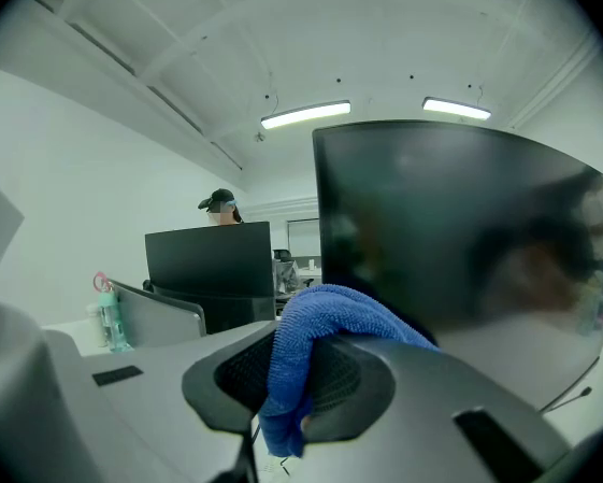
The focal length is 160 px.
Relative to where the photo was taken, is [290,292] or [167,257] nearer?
[167,257]

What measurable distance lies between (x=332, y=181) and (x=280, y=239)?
11.113 feet

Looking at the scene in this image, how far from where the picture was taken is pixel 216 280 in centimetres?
49.5

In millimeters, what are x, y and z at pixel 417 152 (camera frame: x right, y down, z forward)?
(71, -54, 80)

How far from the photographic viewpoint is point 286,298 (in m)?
2.42

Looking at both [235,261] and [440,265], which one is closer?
[440,265]

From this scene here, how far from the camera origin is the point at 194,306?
33.2cm

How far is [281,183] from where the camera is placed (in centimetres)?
327.2

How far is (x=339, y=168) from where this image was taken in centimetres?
9.2

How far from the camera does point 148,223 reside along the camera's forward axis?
1359 mm

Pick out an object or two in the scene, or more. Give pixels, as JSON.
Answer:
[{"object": "monitor", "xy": [448, 227]}, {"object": "blue cloth", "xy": [314, 318]}]

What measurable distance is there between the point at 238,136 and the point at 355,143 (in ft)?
11.32

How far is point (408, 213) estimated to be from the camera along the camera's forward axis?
0.08m

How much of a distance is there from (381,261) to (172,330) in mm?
459

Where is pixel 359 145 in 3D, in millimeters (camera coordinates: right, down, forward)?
(36, -59, 89)

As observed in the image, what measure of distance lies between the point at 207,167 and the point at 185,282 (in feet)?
8.96

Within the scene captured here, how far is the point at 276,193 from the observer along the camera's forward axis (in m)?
3.29

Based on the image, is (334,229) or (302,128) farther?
(302,128)
